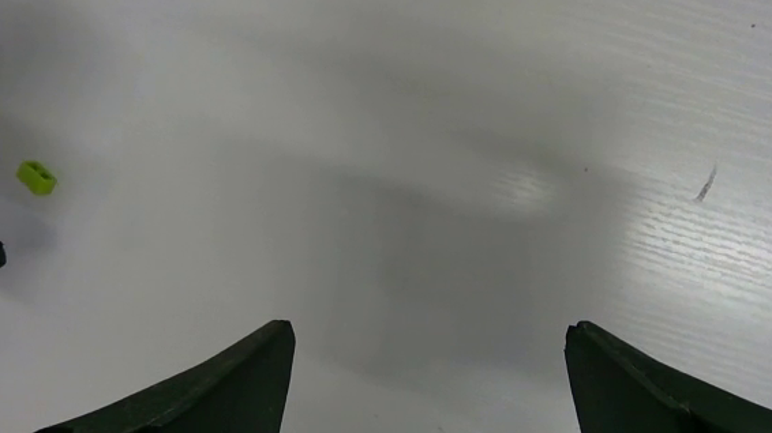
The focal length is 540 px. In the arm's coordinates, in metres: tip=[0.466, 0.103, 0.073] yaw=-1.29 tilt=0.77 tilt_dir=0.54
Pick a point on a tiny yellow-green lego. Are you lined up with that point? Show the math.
Tiny yellow-green lego: pixel (33, 173)
Spot straight below the gripper: (477, 282)
Gap right in the image ≈ -0.226 m
Gap up in the image ≈ 0.050 m
Image right, in the arm's axes = (cos(yaw), sin(yaw)) = (cos(-1.29), sin(-1.29)) = (0.277, -0.961)
Image up, in the arm's axes = (-sin(yaw), cos(yaw)) = (0.961, 0.277)
Move = gap right × image right + gap up × image up = -0.226 × (0.277, -0.961) + 0.050 × (0.961, 0.277) = (-0.015, 0.231) m
New position = tip + move = (0.466, 0.103) + (-0.015, 0.231) = (0.451, 0.334) m
Length of the move = √((-0.015)² + 0.231²) = 0.231 m
Lined up (within 0.02 m)? 0.231 ≥ 0.02, so no
